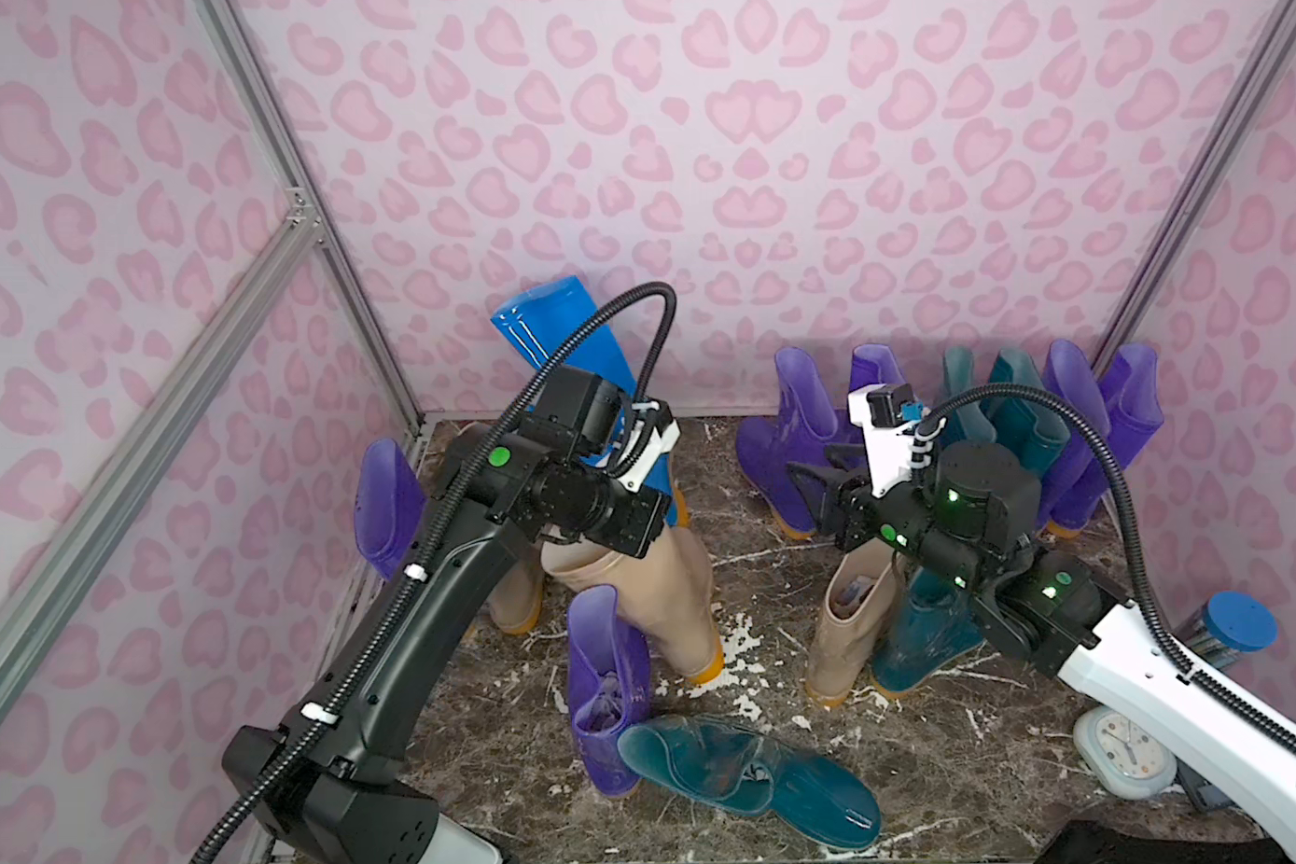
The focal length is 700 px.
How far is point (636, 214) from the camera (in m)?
0.99
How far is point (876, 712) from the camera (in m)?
0.89
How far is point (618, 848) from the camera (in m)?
0.80
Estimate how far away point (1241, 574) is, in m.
0.91
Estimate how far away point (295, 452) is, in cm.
95.2
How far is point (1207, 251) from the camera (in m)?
0.96
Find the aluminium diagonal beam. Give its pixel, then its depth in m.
(298, 232), 0.907 m
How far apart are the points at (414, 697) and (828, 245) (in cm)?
84.2
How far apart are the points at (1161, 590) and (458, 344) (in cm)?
117.1
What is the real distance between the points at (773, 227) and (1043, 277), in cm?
42.7
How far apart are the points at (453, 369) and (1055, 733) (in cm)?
105.7
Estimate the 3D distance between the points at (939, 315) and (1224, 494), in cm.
46.8
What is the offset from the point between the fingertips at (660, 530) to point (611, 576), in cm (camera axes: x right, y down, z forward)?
-4.6, 4.2, -4.0
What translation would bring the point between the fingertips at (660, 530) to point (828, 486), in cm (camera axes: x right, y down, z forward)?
15.5, -4.9, -13.1
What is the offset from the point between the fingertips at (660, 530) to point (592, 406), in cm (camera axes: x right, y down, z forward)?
-4.2, -11.5, -17.2
